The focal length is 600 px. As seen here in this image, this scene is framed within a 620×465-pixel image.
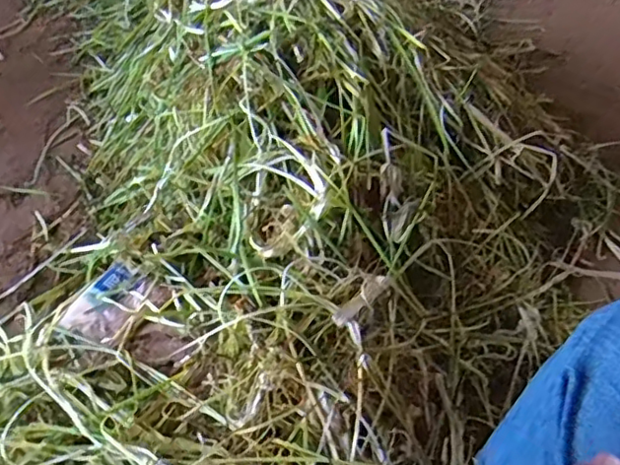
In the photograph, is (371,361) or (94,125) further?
(94,125)

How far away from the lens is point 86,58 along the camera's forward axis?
4.287 ft

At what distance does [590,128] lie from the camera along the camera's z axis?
1239 millimetres

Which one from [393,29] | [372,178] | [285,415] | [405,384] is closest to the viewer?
[285,415]

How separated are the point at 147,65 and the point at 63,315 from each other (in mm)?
492

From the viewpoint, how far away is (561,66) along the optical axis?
1.33 m

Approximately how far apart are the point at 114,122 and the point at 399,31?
529 mm

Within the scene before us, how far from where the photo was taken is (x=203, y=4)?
102.1cm

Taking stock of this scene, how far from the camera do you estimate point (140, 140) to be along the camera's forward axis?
1.02 metres

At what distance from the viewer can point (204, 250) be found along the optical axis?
820 millimetres

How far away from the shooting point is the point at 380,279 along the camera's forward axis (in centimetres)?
78.8

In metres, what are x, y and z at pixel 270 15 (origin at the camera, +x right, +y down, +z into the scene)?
(-0.062, -0.343, 0.939)

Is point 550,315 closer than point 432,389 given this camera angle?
No

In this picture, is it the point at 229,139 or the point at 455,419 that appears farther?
the point at 229,139

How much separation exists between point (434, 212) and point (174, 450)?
487 millimetres

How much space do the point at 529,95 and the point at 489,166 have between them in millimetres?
417

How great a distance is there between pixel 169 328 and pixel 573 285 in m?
0.63

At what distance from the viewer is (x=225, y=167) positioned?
33.95 inches

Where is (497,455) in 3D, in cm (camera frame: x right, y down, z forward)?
(19.6, 23.3, 62.0)

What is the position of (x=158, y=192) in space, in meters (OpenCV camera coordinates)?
(-0.232, -0.061, 0.913)

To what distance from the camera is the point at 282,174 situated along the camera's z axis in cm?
84.1

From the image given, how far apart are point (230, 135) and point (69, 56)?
669mm

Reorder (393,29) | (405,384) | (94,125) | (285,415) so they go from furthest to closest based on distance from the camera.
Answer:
(94,125) → (393,29) → (405,384) → (285,415)
